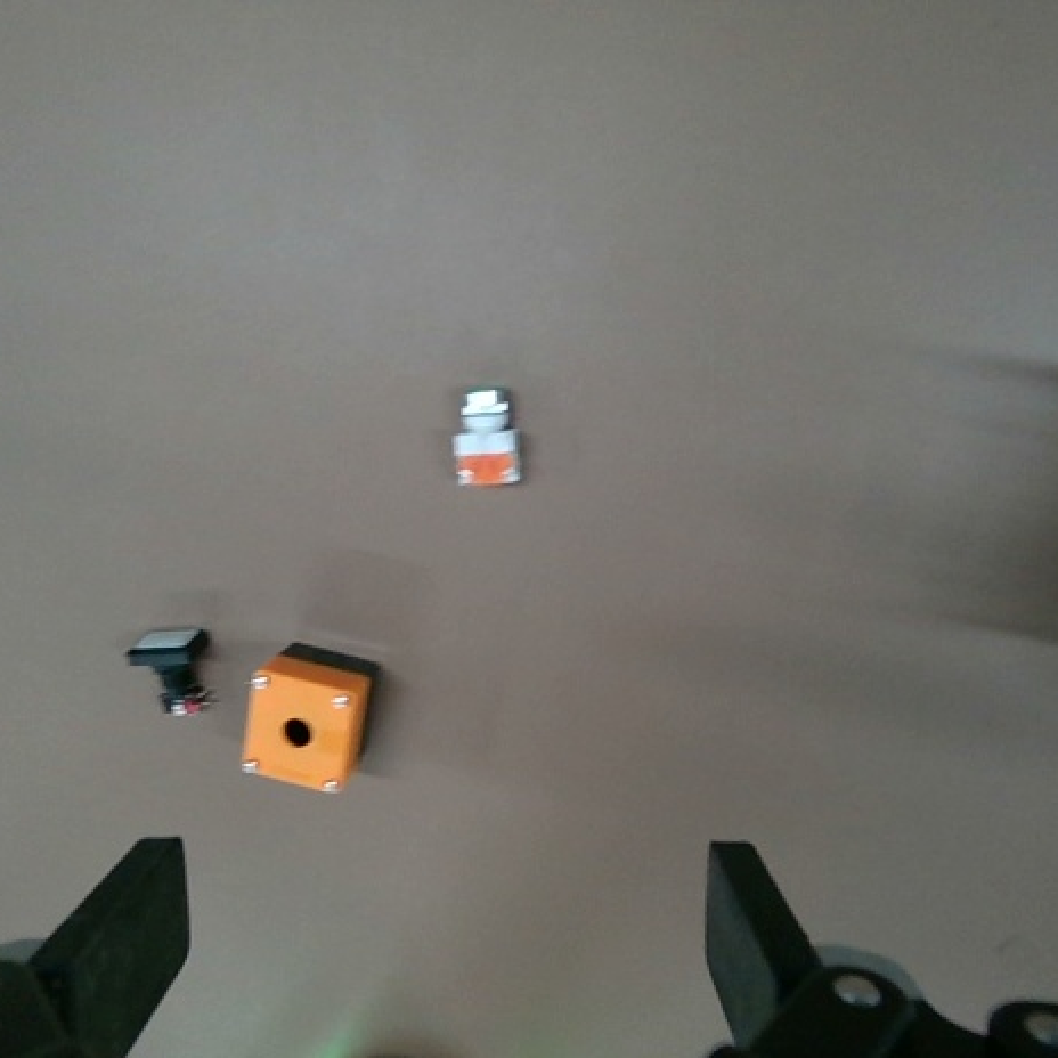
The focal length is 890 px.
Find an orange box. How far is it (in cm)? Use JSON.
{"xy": [308, 694], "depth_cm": 59.8}
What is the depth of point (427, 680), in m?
0.650
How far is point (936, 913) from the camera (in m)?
0.632
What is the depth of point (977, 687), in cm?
59.2
